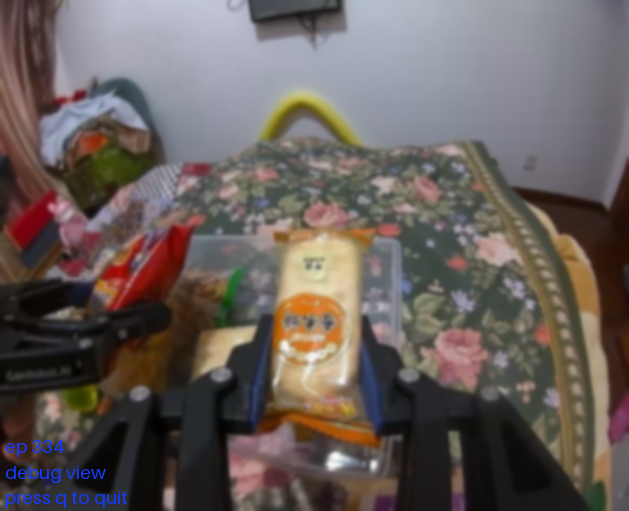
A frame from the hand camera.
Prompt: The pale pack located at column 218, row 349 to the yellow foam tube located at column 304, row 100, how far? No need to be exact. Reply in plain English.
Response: That's roughly 50in.

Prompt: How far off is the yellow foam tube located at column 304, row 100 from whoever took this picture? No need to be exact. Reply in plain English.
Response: It's roughly 45in from the lens.

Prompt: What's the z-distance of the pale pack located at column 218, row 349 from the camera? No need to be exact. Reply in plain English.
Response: 7in, roughly.

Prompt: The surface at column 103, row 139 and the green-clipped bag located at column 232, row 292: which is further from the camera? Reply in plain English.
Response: The surface at column 103, row 139 is the farther one.

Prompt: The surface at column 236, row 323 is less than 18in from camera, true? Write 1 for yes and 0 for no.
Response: 1

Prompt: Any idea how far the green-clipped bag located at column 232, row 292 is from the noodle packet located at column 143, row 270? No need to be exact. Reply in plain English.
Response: I'd say 4in.

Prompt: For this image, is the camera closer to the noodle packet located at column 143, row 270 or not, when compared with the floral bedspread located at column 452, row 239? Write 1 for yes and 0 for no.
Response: 1

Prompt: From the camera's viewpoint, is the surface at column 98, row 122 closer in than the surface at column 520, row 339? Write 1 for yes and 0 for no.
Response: 0

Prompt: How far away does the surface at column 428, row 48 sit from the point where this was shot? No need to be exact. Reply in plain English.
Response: Estimated at 35in.

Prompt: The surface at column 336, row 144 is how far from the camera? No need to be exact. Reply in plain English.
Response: 26in from the camera.

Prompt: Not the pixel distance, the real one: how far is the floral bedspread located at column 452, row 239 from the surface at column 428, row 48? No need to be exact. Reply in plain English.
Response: Around 45in, point to point.

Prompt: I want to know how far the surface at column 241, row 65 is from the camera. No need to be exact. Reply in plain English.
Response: Approximately 42in.

